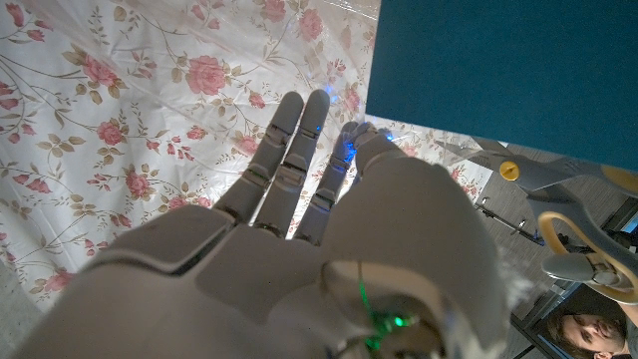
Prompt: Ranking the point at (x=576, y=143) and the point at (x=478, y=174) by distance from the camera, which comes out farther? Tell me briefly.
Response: My answer is the point at (x=478, y=174).

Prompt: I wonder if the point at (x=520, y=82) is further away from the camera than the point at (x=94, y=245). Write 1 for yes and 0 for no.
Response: 0

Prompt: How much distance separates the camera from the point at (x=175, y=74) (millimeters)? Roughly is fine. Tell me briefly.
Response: The depth is 498 millimetres.

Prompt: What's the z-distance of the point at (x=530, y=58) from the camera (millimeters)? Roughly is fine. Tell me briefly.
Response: Close to 76 millimetres.

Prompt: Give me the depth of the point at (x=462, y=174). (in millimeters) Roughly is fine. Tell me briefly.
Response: 1023 millimetres.

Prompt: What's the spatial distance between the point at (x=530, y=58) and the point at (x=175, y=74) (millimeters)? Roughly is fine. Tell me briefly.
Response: Estimated: 614 millimetres.

